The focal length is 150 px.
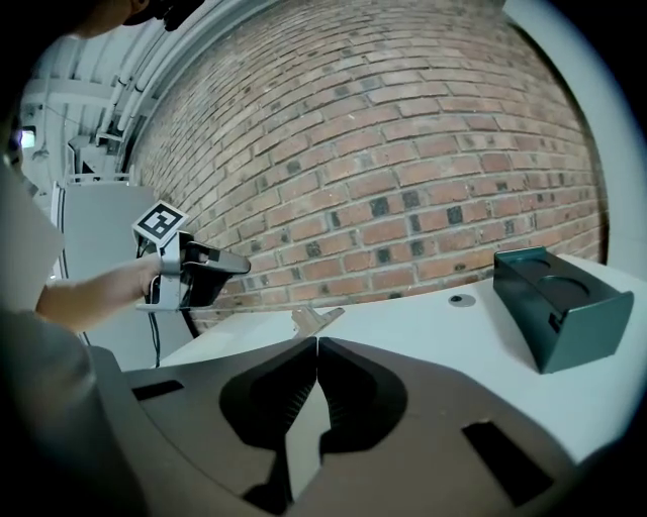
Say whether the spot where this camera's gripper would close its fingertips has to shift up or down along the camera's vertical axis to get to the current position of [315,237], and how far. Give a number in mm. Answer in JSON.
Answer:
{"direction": "up", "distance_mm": 118}

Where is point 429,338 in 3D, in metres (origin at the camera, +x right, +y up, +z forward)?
(0.177, -0.126, 0.203)

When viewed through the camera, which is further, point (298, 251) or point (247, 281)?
point (247, 281)

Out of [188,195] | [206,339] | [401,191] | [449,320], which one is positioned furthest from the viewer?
[188,195]

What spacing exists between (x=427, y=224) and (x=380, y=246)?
0.127m

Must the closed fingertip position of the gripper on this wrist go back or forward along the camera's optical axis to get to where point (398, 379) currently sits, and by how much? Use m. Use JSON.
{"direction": "back", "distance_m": 0.053}

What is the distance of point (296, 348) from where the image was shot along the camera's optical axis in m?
0.089

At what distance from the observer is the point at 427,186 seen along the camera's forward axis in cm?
29.8

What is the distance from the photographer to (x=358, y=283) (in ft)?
1.309

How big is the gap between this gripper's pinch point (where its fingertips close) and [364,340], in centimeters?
19.6

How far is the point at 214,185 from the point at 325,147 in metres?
0.429

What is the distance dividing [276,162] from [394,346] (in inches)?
20.64

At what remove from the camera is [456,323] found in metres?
0.203

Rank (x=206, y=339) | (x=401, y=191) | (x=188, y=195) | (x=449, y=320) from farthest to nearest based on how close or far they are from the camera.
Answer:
(x=188, y=195)
(x=206, y=339)
(x=401, y=191)
(x=449, y=320)

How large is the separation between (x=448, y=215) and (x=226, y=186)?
67.4 centimetres

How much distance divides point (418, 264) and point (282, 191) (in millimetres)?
411

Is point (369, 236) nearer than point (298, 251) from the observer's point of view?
Yes

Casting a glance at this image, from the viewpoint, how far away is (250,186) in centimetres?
43.0

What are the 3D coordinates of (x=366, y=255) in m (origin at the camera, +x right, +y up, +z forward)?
(0.116, 0.015, 0.378)

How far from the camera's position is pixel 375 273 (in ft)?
1.247

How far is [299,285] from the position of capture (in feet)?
1.485

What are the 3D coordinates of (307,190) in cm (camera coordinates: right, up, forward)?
(-3.4, 19.1, 38.4)

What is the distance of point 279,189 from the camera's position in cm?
40.6

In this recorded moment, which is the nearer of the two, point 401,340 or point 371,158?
point 401,340

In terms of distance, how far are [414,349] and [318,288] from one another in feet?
0.954

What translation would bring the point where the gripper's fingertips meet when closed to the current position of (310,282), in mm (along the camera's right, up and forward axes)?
(-22, -7, 333)

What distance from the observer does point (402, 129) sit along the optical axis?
27.9cm
